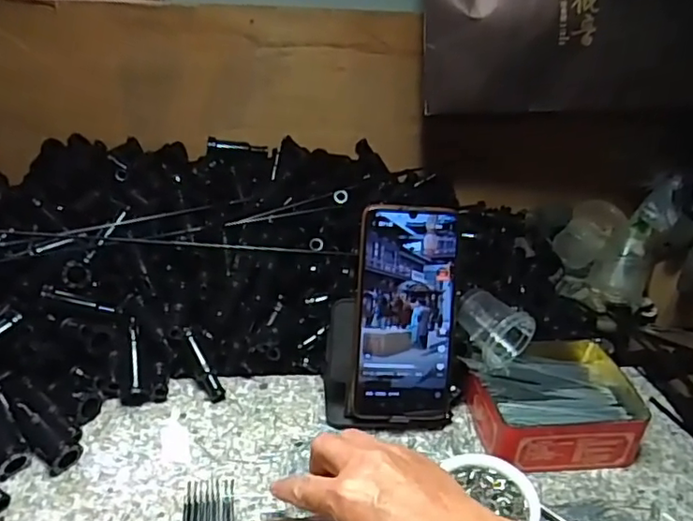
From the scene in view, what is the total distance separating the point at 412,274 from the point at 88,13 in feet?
1.385

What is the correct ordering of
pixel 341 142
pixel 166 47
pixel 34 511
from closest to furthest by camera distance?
pixel 34 511
pixel 166 47
pixel 341 142

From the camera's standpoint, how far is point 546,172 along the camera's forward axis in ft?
2.433

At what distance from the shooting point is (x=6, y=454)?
16.63 inches

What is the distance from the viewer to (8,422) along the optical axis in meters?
0.444

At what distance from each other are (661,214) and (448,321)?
353 mm

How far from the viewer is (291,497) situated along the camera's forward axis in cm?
36.9

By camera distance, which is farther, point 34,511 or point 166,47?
point 166,47

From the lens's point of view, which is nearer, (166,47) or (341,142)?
(166,47)

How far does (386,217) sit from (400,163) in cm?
26.1

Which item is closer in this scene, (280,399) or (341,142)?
(280,399)

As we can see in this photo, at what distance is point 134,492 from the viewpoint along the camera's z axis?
42.5cm

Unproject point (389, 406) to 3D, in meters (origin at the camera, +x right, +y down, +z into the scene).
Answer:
(0.034, 0.116, 0.476)

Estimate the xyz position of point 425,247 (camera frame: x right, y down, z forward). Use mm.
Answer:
(62, -10, 465)

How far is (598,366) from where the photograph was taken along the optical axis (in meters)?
0.525

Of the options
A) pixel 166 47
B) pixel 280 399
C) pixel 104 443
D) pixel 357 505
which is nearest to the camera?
pixel 357 505

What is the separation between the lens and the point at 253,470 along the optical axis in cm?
44.6

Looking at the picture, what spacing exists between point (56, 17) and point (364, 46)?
0.314 meters

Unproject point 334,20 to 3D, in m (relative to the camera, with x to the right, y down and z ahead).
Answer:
(-0.012, -0.255, 0.633)

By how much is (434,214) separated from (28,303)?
0.359 meters

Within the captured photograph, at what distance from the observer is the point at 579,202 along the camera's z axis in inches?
29.30

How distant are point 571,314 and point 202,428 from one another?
0.399 m

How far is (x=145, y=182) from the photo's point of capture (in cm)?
57.9
